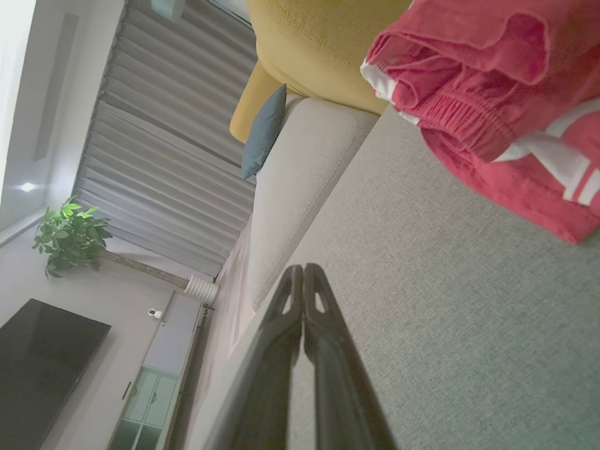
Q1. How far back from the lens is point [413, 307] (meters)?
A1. 0.21 m.

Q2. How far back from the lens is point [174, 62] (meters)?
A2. 3.40 m.

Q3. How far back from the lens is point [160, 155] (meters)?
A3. 3.76 m.

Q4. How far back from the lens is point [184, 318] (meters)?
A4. 3.03 m.

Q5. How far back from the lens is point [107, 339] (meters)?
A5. 2.76 m.

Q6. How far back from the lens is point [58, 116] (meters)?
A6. 3.34 m.

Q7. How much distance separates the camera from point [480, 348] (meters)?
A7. 0.16 m.

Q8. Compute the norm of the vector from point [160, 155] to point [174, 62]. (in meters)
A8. 1.03 m.

